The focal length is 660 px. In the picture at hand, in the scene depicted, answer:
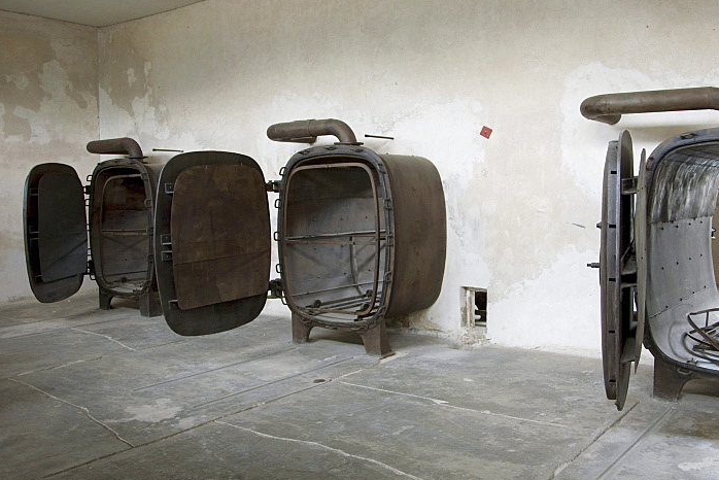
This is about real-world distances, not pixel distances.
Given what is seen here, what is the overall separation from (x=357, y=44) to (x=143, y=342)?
295 centimetres

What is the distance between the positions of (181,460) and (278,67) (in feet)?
13.6

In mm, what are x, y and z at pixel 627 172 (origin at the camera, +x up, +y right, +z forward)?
(314, 1247, 2975)

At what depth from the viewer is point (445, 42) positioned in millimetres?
5014

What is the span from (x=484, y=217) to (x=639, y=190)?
216cm

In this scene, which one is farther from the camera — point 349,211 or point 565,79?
point 349,211

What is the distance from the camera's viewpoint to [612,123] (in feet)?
13.2

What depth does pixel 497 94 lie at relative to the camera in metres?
4.77

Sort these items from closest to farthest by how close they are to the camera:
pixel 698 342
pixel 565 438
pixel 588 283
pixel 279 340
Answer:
pixel 565 438
pixel 698 342
pixel 588 283
pixel 279 340

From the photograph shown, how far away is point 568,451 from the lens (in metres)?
2.84

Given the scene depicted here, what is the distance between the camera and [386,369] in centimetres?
433

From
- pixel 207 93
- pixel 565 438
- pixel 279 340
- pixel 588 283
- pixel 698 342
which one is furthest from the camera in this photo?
pixel 207 93

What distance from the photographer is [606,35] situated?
4.21m

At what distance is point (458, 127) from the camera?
500 cm

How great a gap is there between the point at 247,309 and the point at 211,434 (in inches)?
66.7

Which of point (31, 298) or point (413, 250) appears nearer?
point (413, 250)

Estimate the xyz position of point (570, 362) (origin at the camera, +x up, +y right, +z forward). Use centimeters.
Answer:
(-81, 140, 429)

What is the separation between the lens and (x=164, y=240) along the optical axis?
14.3 feet

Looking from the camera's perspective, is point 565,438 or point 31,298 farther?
point 31,298

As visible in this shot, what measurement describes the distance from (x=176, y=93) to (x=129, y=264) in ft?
6.12

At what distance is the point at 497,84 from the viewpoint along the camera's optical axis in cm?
476

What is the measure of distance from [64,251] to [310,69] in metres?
2.85

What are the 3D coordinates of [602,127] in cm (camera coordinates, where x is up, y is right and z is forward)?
(75, 161, 426)
